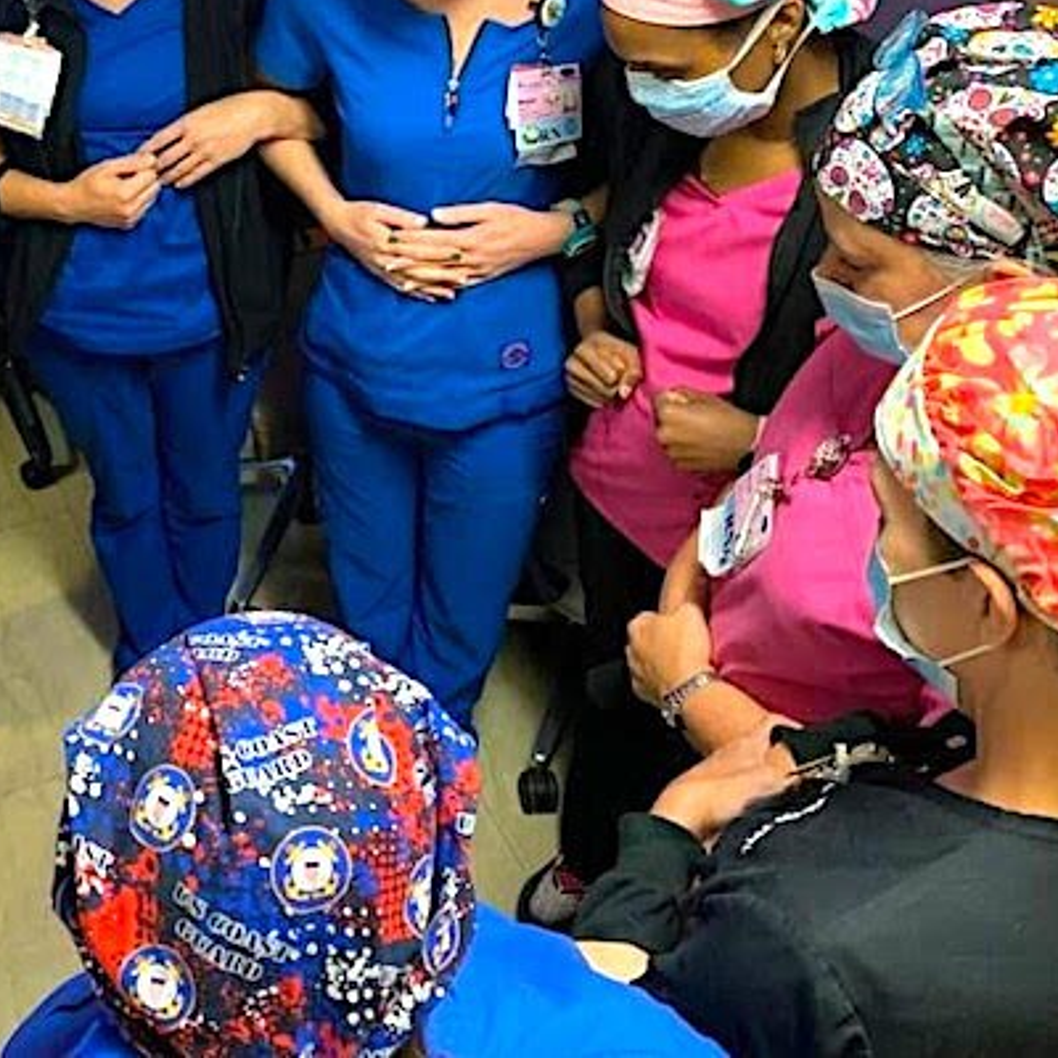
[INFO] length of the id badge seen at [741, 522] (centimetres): 10
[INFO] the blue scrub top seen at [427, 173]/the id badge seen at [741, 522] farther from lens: blue scrub top
